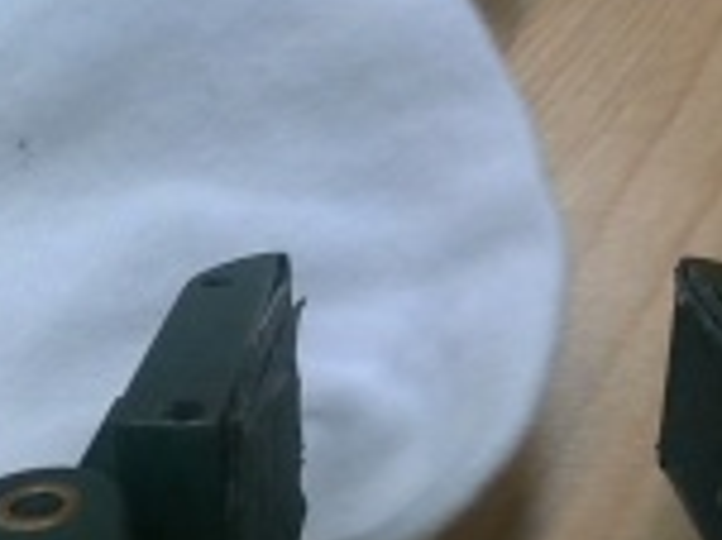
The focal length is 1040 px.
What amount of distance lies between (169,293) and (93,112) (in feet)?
0.11

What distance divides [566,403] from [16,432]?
6.6cm

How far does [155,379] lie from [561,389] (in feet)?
0.21

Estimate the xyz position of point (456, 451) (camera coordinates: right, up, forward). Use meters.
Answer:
(0.010, -0.020, 0.110)

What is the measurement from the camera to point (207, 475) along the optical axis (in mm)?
76

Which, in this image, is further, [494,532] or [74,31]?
[74,31]

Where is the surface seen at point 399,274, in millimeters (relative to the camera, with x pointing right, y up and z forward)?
(5, -1, 123)

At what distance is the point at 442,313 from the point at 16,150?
0.212 feet

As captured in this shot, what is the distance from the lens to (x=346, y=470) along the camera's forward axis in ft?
0.35

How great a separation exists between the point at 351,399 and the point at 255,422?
0.091ft

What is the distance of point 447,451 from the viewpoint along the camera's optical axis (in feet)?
0.36

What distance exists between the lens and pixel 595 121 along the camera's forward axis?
15.2 centimetres

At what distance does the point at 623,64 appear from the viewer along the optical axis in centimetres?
15.8

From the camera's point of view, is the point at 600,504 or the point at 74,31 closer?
the point at 600,504

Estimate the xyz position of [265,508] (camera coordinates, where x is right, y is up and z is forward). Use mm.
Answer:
(-8, -20, 87)

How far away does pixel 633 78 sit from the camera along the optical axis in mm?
156

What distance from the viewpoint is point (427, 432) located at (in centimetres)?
10.9

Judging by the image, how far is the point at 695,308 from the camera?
3.89 inches

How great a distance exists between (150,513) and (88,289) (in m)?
0.06

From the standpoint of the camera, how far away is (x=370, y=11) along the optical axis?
0.14 m
